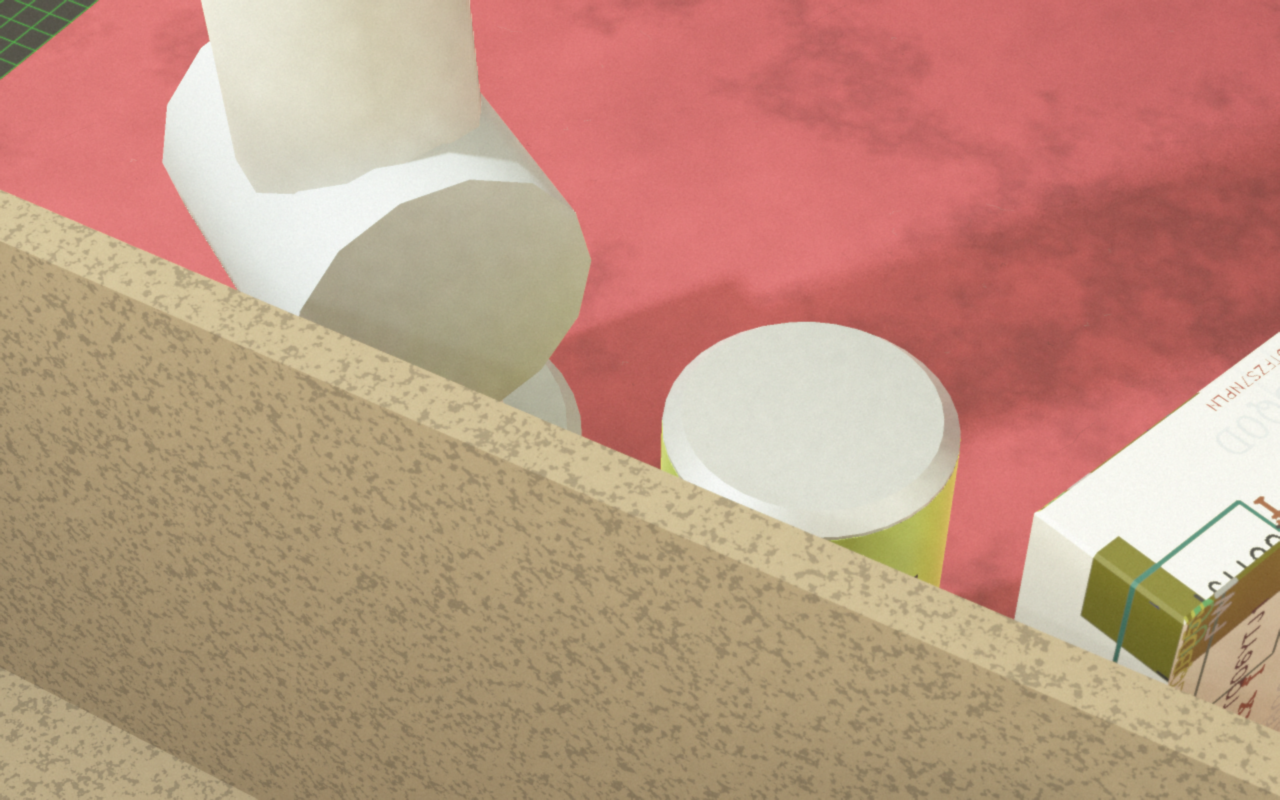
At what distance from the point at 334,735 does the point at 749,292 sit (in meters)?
0.234

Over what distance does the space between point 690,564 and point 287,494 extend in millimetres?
101

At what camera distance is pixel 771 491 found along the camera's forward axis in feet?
1.673

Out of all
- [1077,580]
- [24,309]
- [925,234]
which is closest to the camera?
[1077,580]

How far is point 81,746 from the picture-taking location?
608mm

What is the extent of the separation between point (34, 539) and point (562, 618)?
16.0 centimetres

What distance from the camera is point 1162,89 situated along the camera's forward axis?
80.4cm

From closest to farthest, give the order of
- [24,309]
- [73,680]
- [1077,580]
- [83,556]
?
[1077,580] < [24,309] < [83,556] < [73,680]

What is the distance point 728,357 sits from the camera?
0.538 metres

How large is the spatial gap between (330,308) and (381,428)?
8.5 centimetres

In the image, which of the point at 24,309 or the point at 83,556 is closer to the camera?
the point at 24,309

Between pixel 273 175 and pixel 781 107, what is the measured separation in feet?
0.931

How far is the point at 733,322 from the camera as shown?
0.723 metres

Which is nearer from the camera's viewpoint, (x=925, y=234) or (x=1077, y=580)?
(x=1077, y=580)

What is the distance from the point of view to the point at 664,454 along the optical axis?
0.528 m

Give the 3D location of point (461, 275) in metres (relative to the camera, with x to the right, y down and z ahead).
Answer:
(-0.042, -0.029, 0.557)

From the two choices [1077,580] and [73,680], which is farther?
[73,680]

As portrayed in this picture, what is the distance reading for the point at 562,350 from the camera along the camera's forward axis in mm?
714

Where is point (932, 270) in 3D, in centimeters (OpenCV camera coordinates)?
(9.1, -4.0, 74.0)

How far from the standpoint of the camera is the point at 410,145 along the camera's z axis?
540 mm

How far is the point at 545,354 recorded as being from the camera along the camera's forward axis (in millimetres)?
590

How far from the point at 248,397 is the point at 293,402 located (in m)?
0.012

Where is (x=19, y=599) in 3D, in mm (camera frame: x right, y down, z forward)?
(-154, 50, 594)
